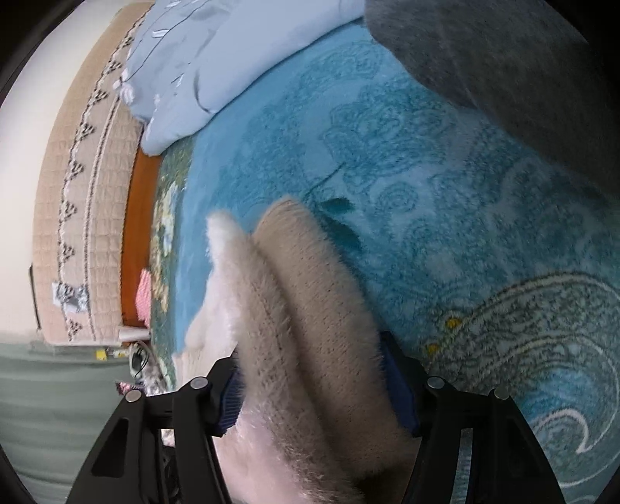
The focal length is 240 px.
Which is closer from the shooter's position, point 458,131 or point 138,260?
point 458,131

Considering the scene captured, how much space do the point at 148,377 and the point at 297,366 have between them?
34.44 inches

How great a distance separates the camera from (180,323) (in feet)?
1.378

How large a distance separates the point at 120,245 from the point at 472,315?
103.5cm

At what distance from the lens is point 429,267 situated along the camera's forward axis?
0.096 metres

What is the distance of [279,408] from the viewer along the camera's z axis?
8.6cm

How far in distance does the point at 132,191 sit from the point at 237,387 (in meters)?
0.969

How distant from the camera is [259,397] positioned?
88 millimetres

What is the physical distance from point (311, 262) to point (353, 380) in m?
0.060

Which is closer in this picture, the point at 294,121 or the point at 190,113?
the point at 294,121

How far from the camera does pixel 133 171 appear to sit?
66.2 cm

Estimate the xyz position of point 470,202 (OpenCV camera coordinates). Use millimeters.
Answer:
(66, -29, 81)

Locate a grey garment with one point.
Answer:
(504, 66)

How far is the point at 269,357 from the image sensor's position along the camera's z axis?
97mm

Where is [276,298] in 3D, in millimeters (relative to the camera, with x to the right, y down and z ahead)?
(-18, 12, 112)

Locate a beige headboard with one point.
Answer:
[77,194]

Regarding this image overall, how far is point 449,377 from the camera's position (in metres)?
0.086

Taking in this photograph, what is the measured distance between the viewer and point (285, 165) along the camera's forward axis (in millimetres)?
173

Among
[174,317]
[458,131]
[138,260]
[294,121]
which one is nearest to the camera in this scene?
[458,131]
